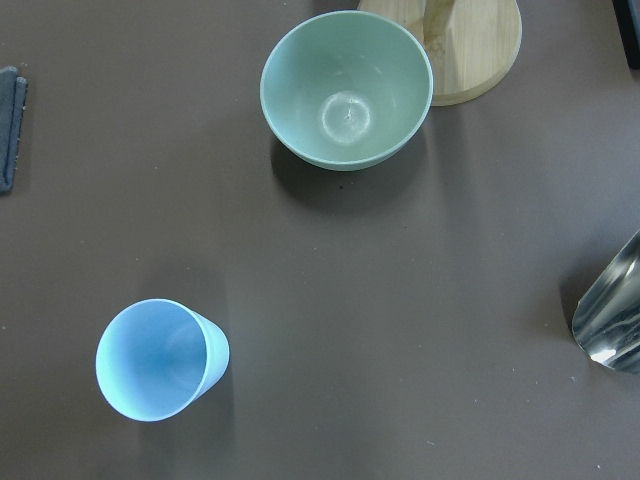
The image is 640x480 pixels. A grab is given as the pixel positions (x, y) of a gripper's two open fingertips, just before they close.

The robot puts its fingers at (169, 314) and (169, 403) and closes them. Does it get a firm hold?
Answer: No

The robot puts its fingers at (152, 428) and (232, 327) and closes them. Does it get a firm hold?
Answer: Yes

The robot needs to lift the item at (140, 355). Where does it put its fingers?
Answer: [[169, 425], [170, 294]]

